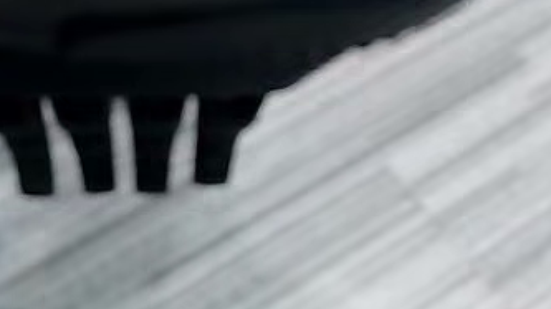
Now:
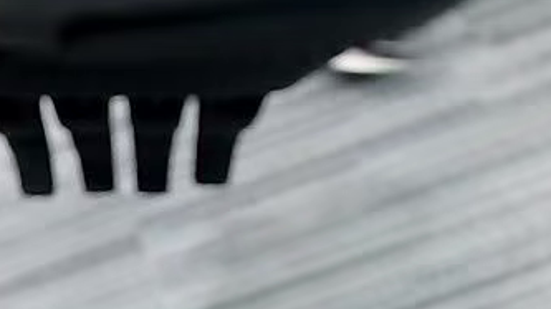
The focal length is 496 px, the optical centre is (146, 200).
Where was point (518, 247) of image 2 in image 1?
[315, 158]
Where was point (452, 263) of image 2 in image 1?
[255, 185]
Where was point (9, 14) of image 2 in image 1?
on the gripper
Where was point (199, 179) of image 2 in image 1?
on the gripper
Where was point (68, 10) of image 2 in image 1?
on the gripper
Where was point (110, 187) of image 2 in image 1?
on the gripper
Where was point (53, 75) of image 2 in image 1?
on the gripper
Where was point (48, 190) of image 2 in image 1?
on the gripper
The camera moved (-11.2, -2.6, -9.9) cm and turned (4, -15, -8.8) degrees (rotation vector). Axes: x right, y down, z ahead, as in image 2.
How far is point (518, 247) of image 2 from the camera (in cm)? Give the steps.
In image 1: (315, 158)
Lens distortion: small
With the camera's turn undone = (315, 158) rotated by (-4, 15, 8.8) degrees = (480, 230)
Shift in x = 480 - 518 = -38 px
Pixels from centre = 480 - 146 = 334 px
Depth = (focal length × move right - pixels from centre × move ahead) / shift = (496 × (-11.2) - 334 × (-9.9)) / (-38) = (-5555.2 - (-3306.6)) / (-38) = -2248.6 / (-38) = 59.2 cm
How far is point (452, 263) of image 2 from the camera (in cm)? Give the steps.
In image 1: (255, 185)
Lens distortion: small
With the camera's turn undone = (255, 185) rotated by (-4, 15, 8.8) degrees = (401, 249)
Shift in x = 401 - 452 = -51 px
Pixels from centre = 401 - 146 = 255 px
Depth = (focal length × move right - pixels from centre × move ahead) / shift = (496 × (-11.2) - 255 × (-9.9)) / (-51) = (-5555.2 - (-2524.5)) / (-51) = -3030.7 / (-51) = 59.4 cm
